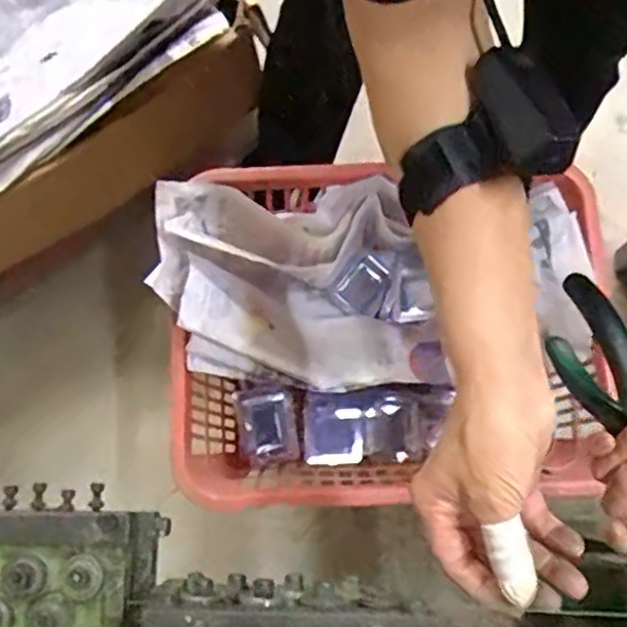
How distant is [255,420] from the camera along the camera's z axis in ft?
2.598

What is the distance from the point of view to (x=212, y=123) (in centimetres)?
103.5

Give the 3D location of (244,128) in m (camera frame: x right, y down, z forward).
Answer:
(-0.110, -0.293, 1.082)

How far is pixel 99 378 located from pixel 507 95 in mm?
987

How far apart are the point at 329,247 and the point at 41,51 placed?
2.136 feet

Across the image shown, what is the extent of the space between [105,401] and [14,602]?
34.09 inches

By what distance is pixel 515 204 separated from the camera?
363mm

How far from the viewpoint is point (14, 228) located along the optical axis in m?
0.957

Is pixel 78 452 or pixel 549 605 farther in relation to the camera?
pixel 78 452

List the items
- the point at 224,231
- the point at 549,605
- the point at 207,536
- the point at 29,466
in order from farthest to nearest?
the point at 29,466 → the point at 207,536 → the point at 224,231 → the point at 549,605

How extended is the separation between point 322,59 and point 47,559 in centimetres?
70.8

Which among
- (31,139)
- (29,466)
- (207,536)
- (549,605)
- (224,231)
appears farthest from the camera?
(29,466)

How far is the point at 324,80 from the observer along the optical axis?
897mm

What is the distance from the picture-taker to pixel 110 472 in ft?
3.867

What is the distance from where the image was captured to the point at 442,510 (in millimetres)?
363

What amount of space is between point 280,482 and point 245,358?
0.144 meters

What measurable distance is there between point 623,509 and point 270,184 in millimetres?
524

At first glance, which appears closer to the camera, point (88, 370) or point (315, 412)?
point (315, 412)

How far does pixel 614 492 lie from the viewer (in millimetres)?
409

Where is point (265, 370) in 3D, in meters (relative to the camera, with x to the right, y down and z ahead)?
(-0.052, 0.063, 0.726)

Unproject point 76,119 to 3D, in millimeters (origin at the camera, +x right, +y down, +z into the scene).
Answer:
(-309, -252, 884)

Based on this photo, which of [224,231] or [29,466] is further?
[29,466]

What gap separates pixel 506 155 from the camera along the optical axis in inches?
14.20
